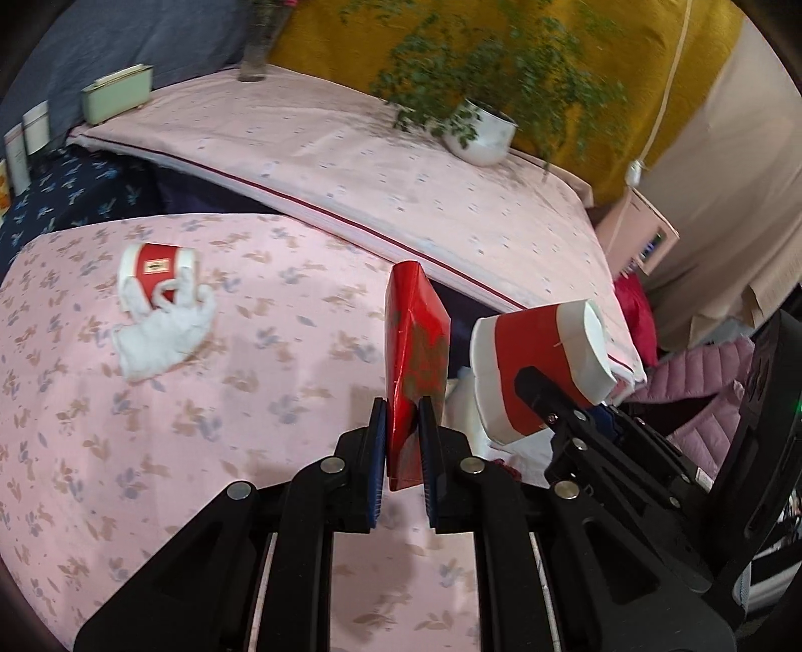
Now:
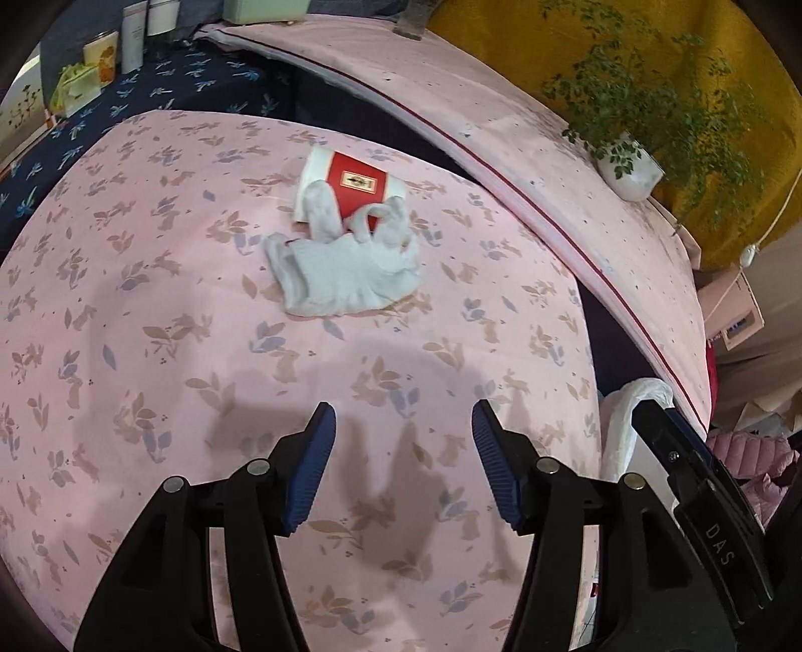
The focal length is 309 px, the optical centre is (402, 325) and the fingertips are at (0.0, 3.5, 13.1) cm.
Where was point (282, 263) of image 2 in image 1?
[118, 347]
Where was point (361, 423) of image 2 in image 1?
[182, 451]
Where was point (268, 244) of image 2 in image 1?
[111, 335]
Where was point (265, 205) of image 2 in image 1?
[110, 303]
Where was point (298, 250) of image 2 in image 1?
[121, 336]
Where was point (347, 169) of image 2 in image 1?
[147, 258]
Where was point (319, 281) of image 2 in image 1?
[137, 354]
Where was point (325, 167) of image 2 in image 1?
[132, 263]
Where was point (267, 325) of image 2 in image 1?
[119, 394]
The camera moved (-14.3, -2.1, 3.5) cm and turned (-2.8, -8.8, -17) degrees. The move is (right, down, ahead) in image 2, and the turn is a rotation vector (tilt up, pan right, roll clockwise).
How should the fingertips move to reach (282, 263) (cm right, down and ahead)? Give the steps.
Same point in image 1: (118, 347)
Lens distortion: too large to triangulate
Depth by eye ≈ 20.0 cm
Right of the camera ≈ -8.3 cm
Down from the camera ≈ -4.3 cm
From the fingertips = (right, down, depth) - fingertips = (-8.3, -4.3, 20.0) - (0.0, 3.5, 13.1) = (-8.3, -7.8, 6.9) cm
Would closing now pinch that exact spot? no
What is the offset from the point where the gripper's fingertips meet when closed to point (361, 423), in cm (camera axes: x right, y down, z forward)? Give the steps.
Same point in image 1: (182, 451)
Lens distortion: too large to triangulate
Depth by eye ≈ 18.4 cm
Right of the camera ≈ -2.5 cm
Down from the camera ≈ 6.0 cm
From the fingertips = (right, down, depth) - fingertips = (-2.5, 6.0, 18.4) - (0.0, 3.5, 13.1) = (-2.5, 2.5, 5.3) cm
Would closing now pinch that exact spot? no
